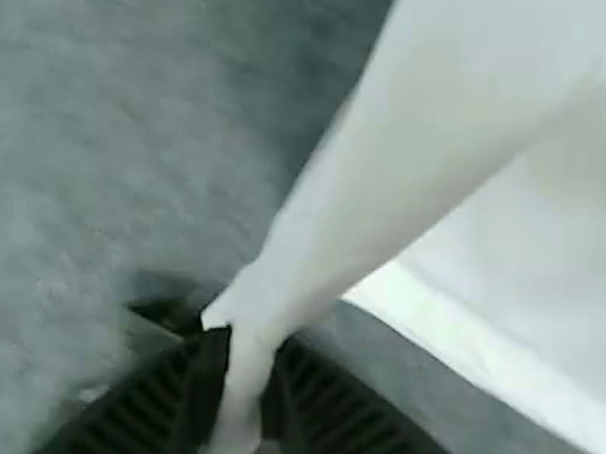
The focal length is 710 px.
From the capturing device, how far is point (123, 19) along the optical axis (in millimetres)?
272

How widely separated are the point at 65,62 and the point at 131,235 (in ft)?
0.243

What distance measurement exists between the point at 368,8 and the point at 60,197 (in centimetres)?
14.5

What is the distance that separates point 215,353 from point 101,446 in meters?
0.029

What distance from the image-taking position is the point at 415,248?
9.69 inches

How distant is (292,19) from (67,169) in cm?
11.1

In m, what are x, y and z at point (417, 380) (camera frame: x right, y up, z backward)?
(0.040, -0.054, -0.253)

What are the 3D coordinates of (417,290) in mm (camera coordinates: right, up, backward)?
(40, -22, -249)

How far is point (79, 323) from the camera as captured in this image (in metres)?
0.296

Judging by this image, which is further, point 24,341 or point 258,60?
point 24,341

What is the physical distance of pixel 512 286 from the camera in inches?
9.37

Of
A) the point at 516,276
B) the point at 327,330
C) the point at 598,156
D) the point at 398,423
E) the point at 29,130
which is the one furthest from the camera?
the point at 29,130

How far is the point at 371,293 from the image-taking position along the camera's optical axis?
255 mm

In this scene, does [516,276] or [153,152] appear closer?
[516,276]

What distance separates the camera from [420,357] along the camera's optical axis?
0.252 meters

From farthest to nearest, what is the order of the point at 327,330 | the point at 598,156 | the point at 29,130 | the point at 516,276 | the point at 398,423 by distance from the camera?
the point at 29,130, the point at 327,330, the point at 516,276, the point at 598,156, the point at 398,423

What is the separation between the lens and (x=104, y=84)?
27.8 centimetres

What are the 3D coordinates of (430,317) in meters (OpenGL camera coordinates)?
(0.044, -0.032, -0.249)

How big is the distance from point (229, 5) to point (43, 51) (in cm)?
8.3

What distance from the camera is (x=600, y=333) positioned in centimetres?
23.2

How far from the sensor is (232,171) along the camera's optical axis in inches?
10.44

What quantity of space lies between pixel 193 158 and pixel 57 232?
0.071 metres

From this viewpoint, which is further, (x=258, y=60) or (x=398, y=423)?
(x=258, y=60)
